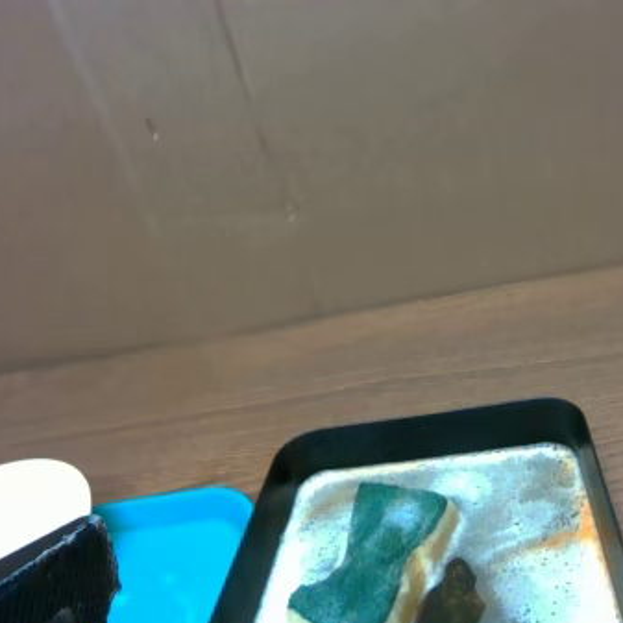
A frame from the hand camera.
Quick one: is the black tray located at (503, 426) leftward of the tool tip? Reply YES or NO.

NO

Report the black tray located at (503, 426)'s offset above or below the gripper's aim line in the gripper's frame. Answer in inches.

It's 5.3 in down.

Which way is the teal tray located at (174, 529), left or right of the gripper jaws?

The teal tray located at (174, 529)? left.

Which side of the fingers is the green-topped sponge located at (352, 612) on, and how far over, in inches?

Probably 0.8 in to the left.

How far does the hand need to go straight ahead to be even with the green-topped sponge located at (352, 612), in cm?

Still 11.7 cm.

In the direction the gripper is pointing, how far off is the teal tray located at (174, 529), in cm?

Something like 22.6 cm.

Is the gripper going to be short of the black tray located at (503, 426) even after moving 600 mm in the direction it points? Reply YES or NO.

NO

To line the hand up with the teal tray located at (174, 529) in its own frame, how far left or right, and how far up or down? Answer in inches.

Shift 5.8 in to the left and 8.2 in down.

